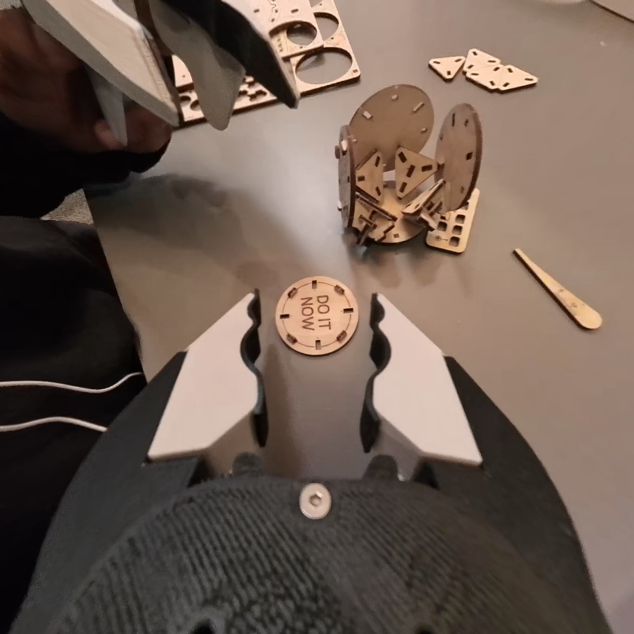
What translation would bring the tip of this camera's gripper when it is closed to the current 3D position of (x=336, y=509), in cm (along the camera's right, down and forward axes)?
(0.4, 5.0, -10.4)

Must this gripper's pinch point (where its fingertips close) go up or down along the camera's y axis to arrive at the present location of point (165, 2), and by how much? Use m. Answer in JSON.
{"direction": "up", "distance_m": 0.138}

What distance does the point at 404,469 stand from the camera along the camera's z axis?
0.222 ft

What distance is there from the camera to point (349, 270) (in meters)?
0.179

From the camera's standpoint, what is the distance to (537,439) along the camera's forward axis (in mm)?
135

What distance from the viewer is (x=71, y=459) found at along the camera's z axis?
13.7 cm

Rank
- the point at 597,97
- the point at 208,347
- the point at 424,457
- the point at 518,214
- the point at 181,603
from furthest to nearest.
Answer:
1. the point at 597,97
2. the point at 518,214
3. the point at 208,347
4. the point at 424,457
5. the point at 181,603

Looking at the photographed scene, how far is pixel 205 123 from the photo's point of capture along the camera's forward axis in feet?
0.804

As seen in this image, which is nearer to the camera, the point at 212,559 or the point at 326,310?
the point at 212,559

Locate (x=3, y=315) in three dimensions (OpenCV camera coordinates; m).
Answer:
(-0.165, -0.001, 0.140)

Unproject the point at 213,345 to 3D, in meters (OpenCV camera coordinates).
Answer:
(-0.037, 0.010, 0.094)

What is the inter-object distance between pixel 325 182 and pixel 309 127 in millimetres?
62

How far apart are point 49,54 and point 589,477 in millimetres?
317

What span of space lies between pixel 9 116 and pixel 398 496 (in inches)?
10.51

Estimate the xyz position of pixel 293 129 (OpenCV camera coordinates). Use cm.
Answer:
(-2.0, -16.1, 22.9)

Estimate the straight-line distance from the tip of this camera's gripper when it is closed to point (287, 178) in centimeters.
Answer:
11.6

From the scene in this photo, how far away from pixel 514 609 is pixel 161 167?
0.308 m

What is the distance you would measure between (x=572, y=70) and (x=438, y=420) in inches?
12.42

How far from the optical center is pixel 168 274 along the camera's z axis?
19.6 centimetres

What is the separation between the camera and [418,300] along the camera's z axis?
0.548 feet

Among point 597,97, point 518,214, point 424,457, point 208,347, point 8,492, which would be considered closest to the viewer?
point 424,457

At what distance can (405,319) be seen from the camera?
0.357ft

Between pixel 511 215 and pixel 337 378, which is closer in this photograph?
pixel 337 378

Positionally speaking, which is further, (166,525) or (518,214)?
(518,214)

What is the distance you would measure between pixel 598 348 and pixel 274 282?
0.191m

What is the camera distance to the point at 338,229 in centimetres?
19.1

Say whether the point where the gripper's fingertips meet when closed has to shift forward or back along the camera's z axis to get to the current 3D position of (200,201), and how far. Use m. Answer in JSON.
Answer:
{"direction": "forward", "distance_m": 0.063}
